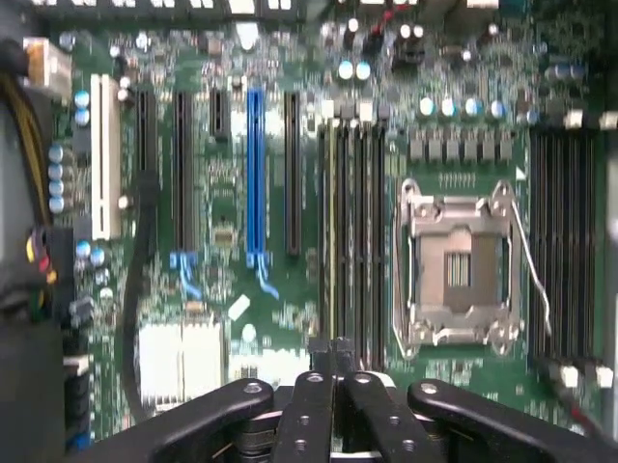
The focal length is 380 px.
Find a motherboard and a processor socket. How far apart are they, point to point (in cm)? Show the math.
Motherboard: at (377, 169), depth: about 21.7 cm
Processor socket: at (458, 243), depth: about 21.9 cm
Offset across the image: about 6.4 cm
Depth offset = 21.9 - 21.7 = 0.2 cm
Distance = sqrt(offset across the image^2 + depth offset^2) = sqrt(6.4^2 + 0.2^2) = 6.4 cm
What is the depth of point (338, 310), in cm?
21.7
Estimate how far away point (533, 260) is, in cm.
22.1
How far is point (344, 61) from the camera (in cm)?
21.7
